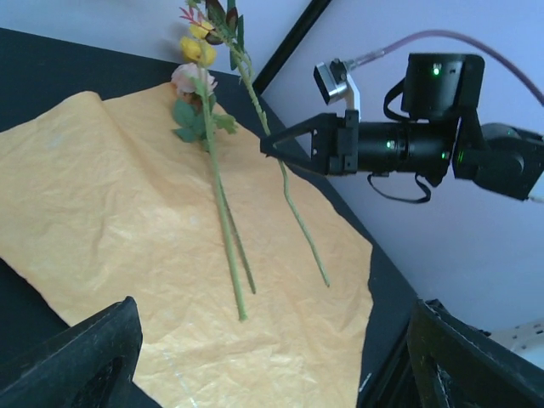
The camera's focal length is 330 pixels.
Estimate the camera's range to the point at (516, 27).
24.2 inches or so.
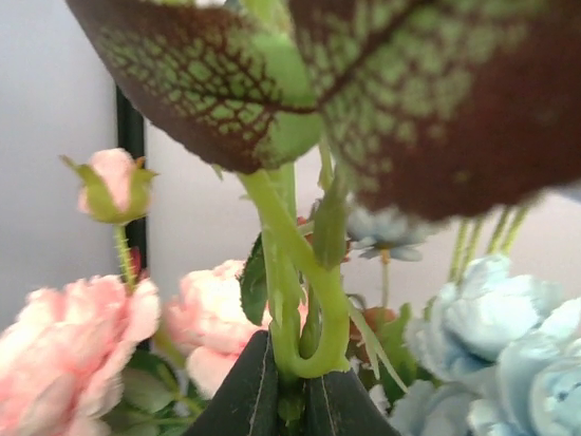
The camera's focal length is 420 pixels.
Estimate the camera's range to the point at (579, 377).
4.4 inches or so.
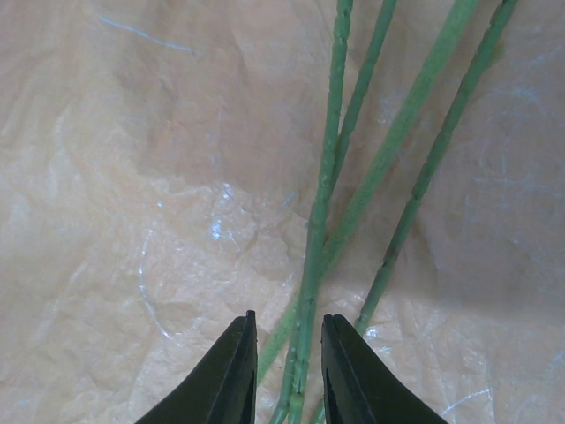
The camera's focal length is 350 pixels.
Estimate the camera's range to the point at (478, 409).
4.9 inches or so.
